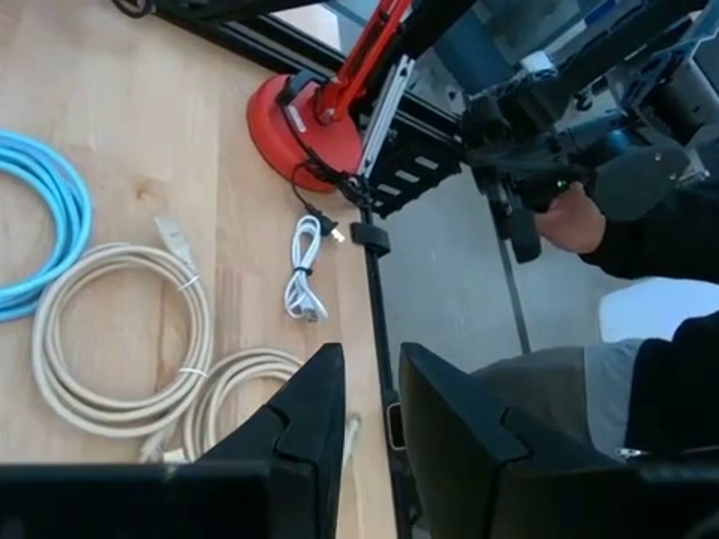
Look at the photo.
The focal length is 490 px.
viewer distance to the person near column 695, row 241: 50 cm
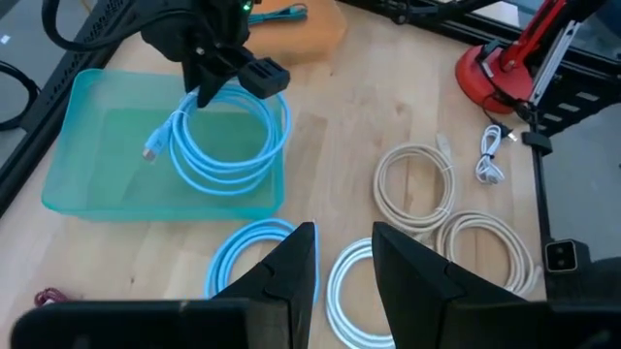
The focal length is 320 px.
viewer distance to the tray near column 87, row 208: 39 cm
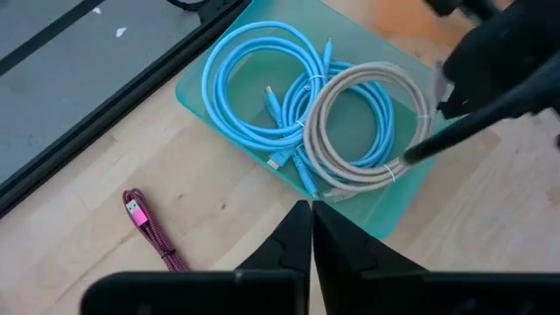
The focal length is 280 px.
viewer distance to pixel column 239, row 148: 34 cm
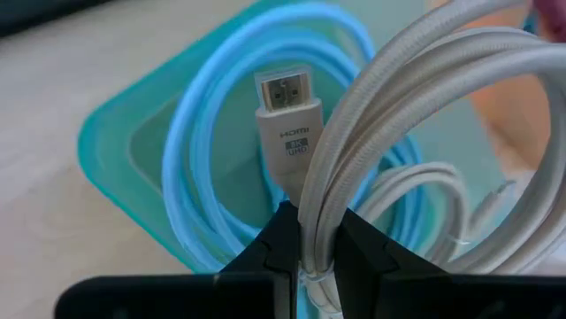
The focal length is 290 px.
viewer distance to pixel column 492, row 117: 30 cm
